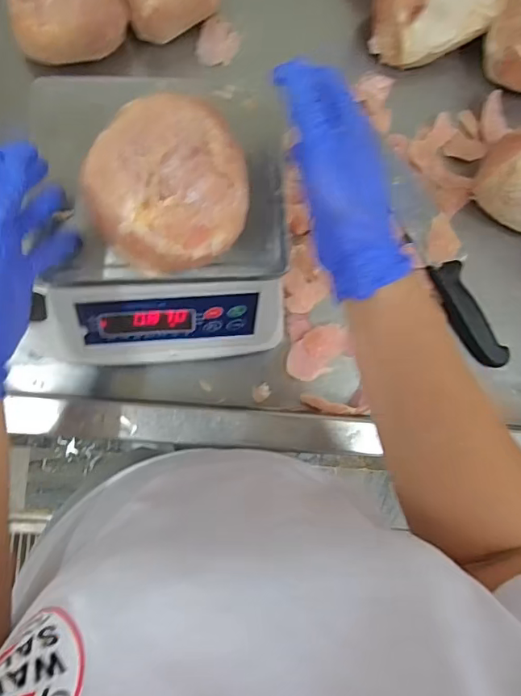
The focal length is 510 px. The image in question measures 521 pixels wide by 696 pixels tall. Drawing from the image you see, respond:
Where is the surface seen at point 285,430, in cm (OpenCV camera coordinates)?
(2.2, 8.0, 51.4)

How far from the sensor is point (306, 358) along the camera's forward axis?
56.1cm

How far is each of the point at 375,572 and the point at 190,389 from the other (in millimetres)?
328

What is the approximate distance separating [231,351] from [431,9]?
1.489ft

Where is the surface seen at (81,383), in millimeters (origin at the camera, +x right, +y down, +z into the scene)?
(-200, 37, 561)

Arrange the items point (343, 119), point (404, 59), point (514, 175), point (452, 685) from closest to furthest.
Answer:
point (452, 685) → point (343, 119) → point (514, 175) → point (404, 59)

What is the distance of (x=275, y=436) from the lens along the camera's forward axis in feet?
1.683

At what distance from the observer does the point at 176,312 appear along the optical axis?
0.475 metres

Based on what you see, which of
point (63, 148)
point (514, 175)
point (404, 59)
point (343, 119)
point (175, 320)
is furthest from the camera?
point (404, 59)

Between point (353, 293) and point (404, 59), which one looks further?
point (404, 59)

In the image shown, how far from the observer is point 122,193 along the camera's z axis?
323 millimetres

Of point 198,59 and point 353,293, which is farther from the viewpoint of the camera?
point 198,59

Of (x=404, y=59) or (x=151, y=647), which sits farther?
(x=404, y=59)

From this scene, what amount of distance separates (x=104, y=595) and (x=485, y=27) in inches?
27.77

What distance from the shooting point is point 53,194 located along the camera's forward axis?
0.376 m

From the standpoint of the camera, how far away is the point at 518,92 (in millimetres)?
644

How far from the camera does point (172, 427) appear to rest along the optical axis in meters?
0.506

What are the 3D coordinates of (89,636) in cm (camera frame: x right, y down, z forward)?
(-7.5, 12.4, 22.5)

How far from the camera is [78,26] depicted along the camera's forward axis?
498 mm

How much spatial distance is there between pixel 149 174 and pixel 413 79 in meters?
0.462

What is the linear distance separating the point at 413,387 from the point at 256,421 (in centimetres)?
22.0

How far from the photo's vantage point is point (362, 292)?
1.036ft

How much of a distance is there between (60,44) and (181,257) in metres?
0.331
